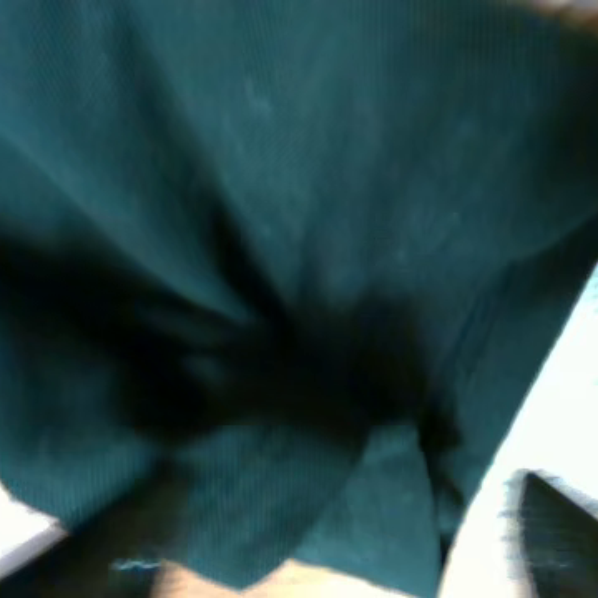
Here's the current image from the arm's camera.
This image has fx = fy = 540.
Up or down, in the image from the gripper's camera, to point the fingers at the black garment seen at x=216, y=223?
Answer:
Up.
